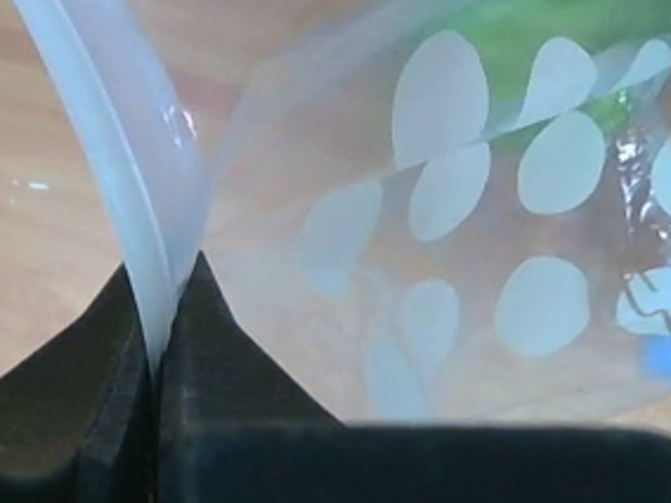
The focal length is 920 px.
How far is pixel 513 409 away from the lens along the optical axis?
0.344 m

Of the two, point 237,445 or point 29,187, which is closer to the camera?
point 237,445

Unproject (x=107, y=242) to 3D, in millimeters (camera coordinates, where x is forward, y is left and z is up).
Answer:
(366, 92, 4)

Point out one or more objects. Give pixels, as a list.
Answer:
- thin white zipper strip (36, 15)

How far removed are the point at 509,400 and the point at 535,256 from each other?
0.171 feet

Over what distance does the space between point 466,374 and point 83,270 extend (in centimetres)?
15.4

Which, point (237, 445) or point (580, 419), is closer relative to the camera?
point (237, 445)

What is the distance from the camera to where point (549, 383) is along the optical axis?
34.5 centimetres

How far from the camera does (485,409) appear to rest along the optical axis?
34.1cm

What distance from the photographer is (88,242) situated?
36.7cm

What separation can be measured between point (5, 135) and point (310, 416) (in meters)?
0.320

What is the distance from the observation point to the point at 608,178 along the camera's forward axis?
33.3 cm

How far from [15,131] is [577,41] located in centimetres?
22.0

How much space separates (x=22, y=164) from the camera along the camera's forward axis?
36.7cm

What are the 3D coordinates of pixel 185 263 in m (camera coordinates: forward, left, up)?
(0.123, 0.020, -0.002)

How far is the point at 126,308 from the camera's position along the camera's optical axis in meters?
0.113

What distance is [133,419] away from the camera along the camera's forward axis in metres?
0.083
